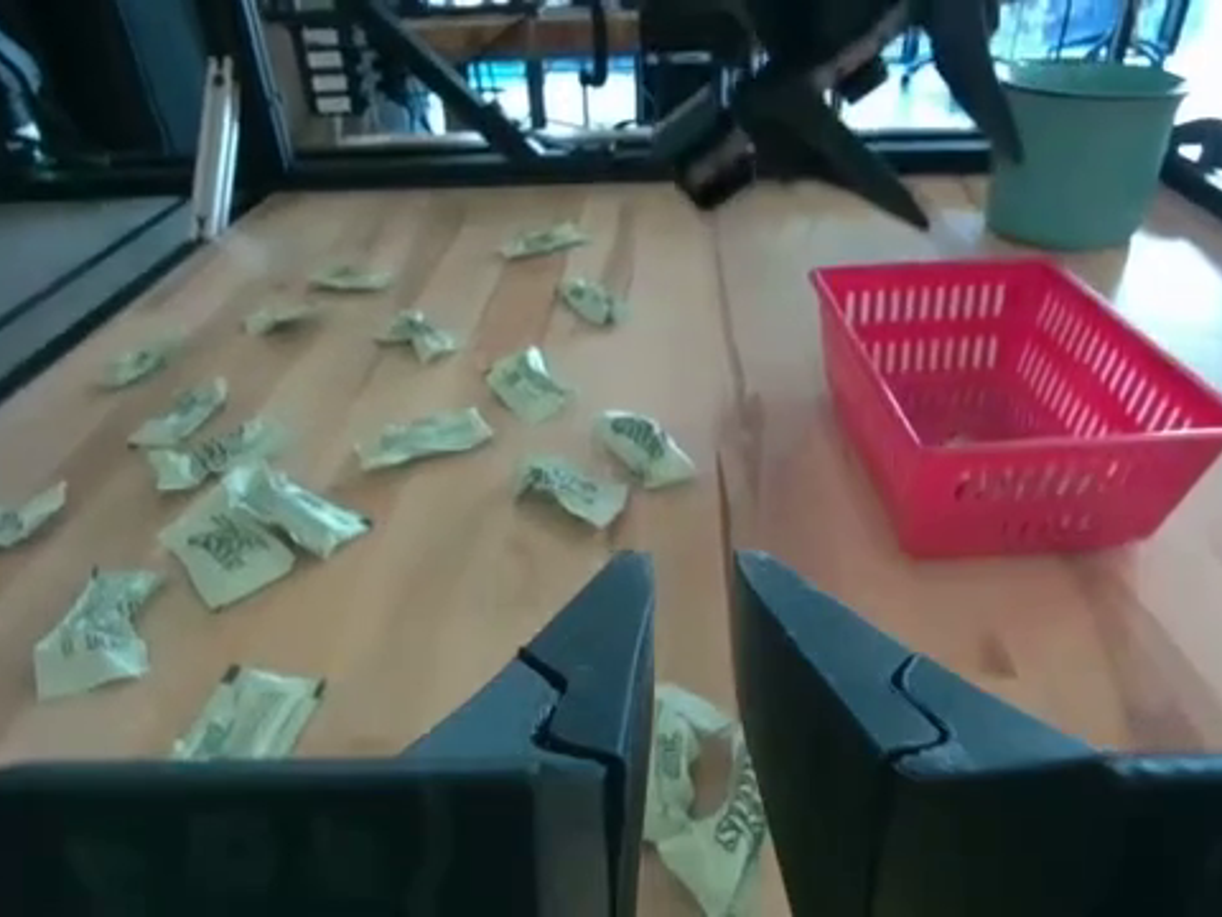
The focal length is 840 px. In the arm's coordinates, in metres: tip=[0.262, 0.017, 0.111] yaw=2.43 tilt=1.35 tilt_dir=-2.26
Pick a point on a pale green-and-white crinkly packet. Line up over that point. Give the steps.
Pale green-and-white crinkly packet: at (444, 434)
Where the gripper would land: below the image
Error right in the image ~ -0.103 m
Error up in the image ~ 0.235 m
Image right, in the arm's axes = (cos(yaw), sin(yaw)) = (cos(2.43), sin(2.43)) = (-0.757, 0.653)
Image up, in the arm's axes = (-sin(yaw), cos(yaw)) = (-0.653, -0.757)
Move = error right * image right + error up * image up = -0.103 * (-0.757, 0.653) + 0.235 * (-0.653, -0.757) = (-0.075, -0.245) m
New position = tip + move = (0.262, 0.017) + (-0.075, -0.245) = (0.187, -0.228) m
Distance to move = sqrt((-0.075)**2 + (-0.245)**2) = 0.256 m
Lined up before the move (within 0.02 m)? 0.256 >= 0.02, so no
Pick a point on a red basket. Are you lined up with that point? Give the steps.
Red basket: at (994, 365)
Where the gripper would land: below the image
Error right in the image ~ 0.154 m
Error up in the image ~ 0.275 m
Image right, in the arm's axes = (cos(yaw), sin(yaw)) = (cos(2.43), sin(2.43)) = (-0.757, 0.653)
Image up, in the arm's axes = (-sin(yaw), cos(yaw)) = (-0.653, -0.757)
Move = error right * image right + error up * image up = 0.154 * (-0.757, 0.653) + 0.275 * (-0.653, -0.757) = (-0.296, -0.108) m
New position = tip + move = (0.262, 0.017) + (-0.296, -0.108) = (-0.034, -0.091) m
Distance to move = sqrt((-0.296)**2 + (-0.108)**2) = 0.315 m
Lined up (within 0.02 m)? 0.315 >= 0.02, so no
